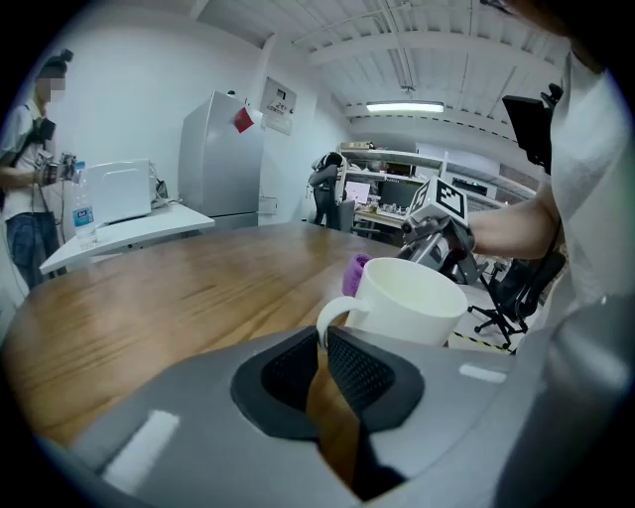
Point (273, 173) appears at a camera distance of 171 centimeters.
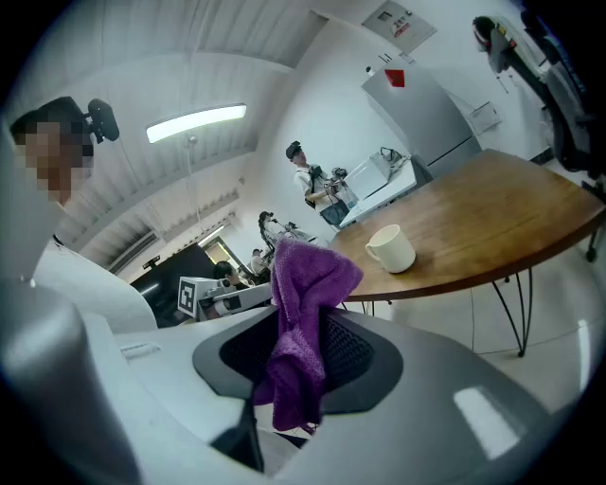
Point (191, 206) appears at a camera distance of 304 centimeters.
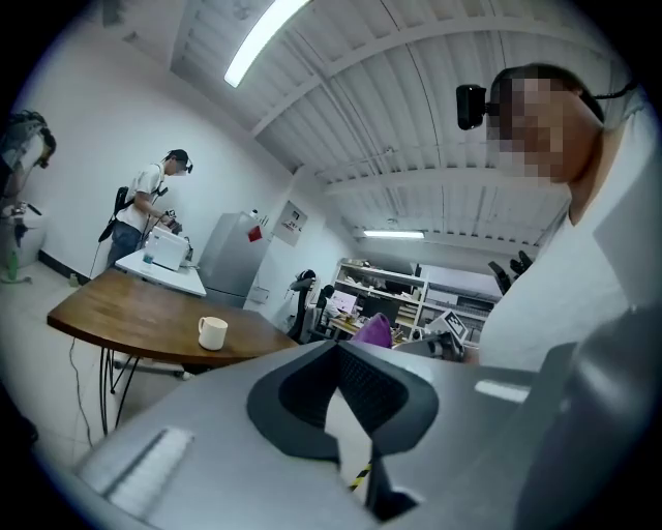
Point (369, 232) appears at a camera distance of 322 centimeters.
